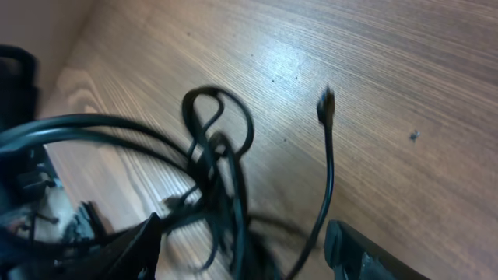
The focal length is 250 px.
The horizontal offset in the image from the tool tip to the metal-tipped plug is 9.4 centimeters to the right.
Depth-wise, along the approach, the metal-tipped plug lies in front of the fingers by 22.3 centimeters.
